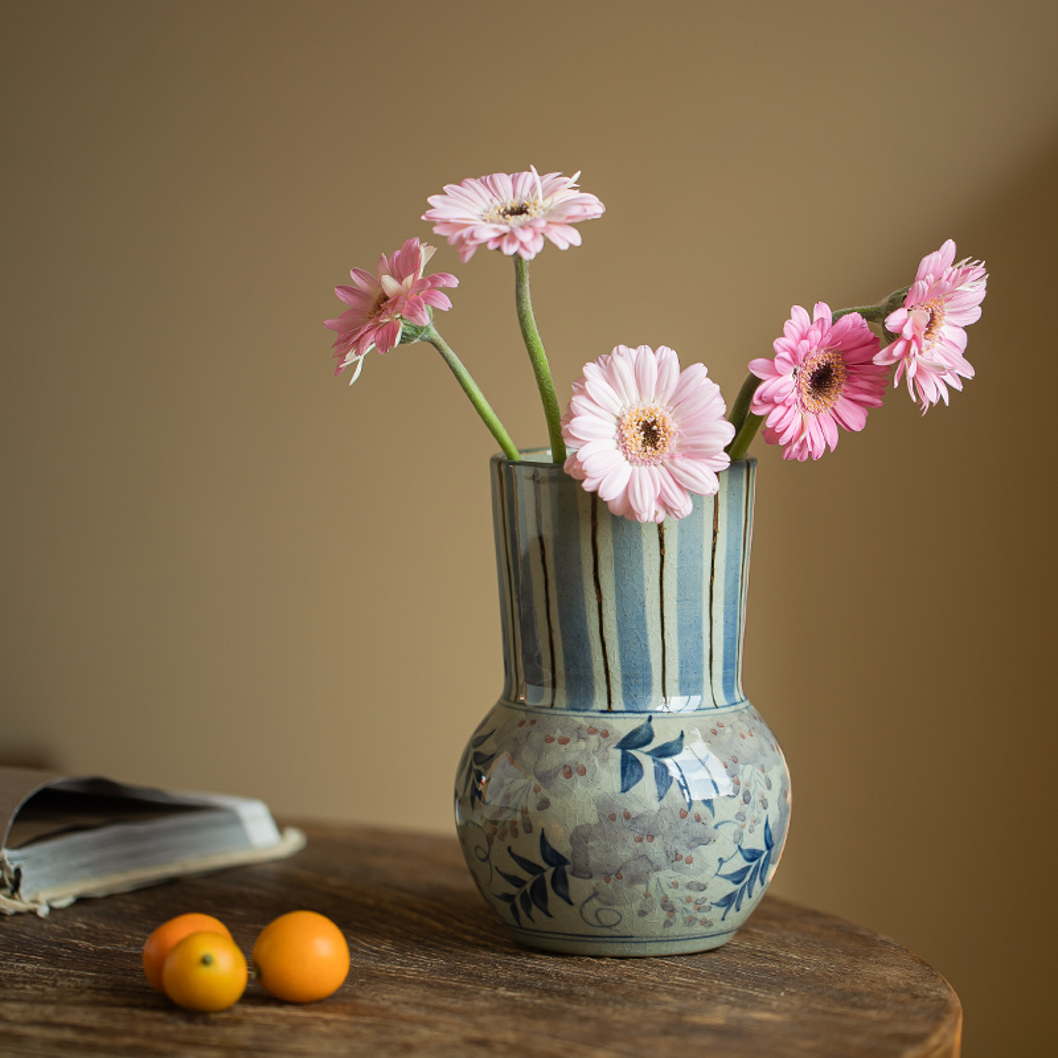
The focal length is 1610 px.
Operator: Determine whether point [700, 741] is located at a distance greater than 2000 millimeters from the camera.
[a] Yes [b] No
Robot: b
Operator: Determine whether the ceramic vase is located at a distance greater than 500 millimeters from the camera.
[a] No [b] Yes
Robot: b
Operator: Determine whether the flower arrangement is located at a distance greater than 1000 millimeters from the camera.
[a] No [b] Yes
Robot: a
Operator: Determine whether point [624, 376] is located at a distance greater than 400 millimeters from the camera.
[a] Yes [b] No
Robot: a
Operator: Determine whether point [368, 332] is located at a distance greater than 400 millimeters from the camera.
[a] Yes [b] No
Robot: a
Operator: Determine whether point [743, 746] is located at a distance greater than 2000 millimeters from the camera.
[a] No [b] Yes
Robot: a
